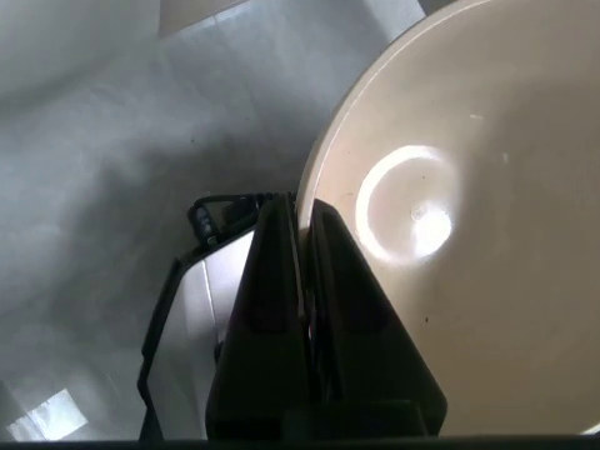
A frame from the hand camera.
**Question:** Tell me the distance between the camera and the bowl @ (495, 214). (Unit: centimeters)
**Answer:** It's about 16.9 cm away.

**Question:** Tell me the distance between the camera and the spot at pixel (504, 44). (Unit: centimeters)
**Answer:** It's about 13.1 cm away.

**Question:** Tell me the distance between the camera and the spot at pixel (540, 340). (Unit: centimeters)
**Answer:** It's about 15.9 cm away.

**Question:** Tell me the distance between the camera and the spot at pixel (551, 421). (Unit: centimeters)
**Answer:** It's about 14.3 cm away.

